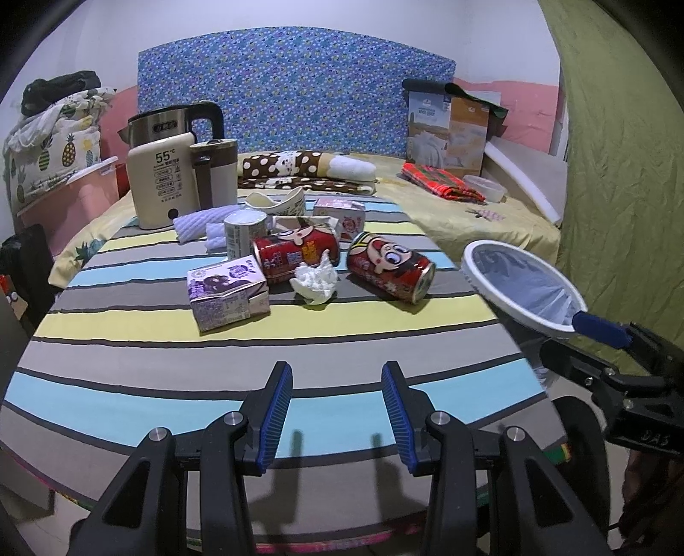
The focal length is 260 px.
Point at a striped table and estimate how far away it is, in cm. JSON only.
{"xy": [128, 324], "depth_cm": 20.5}
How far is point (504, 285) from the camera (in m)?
0.454
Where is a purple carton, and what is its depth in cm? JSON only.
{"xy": [228, 293], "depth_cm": 20.9}
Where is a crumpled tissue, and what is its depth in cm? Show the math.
Pixel: (314, 278)
Opposite edges: (295, 292), (336, 271)
Span in pixels = √((336 − 295)² + (292 − 271)²) = 46 px
Physical span ≈ 4.5 cm
Distance = focal length × physical span ÷ span in pixels = 260 × 4.5 ÷ 46 = 25.4 cm
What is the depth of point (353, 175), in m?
0.796
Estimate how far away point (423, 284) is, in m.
0.250
